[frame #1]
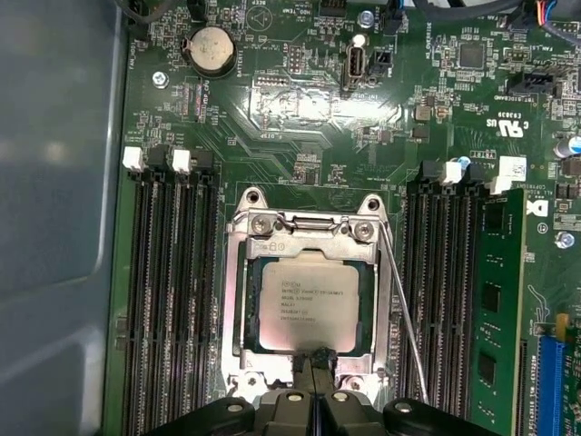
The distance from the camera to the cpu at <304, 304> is 15.9 centimeters.
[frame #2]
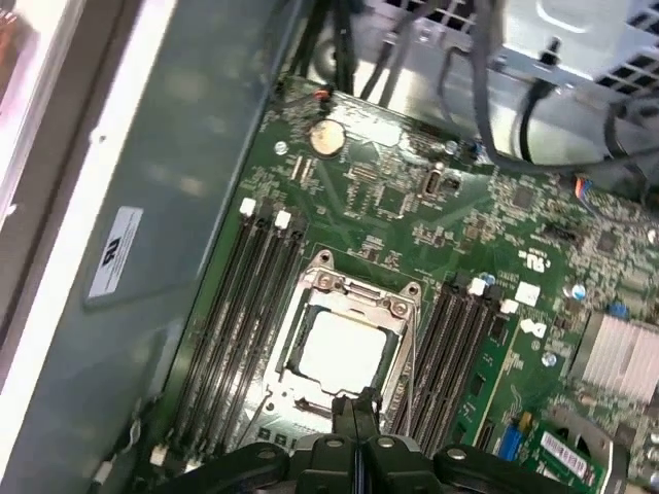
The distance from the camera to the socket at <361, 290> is 23.9 centimeters.
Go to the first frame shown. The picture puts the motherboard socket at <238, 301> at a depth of 16.5 centimeters.
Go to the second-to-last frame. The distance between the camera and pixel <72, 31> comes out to 12.9 centimeters.
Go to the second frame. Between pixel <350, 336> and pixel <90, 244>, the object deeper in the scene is pixel <350, 336>.
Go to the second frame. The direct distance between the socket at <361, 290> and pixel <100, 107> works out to 17.3 centimeters.
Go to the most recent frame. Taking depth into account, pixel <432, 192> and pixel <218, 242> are 13.1 centimeters apart.
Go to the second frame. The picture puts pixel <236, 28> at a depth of 15.9 centimeters.
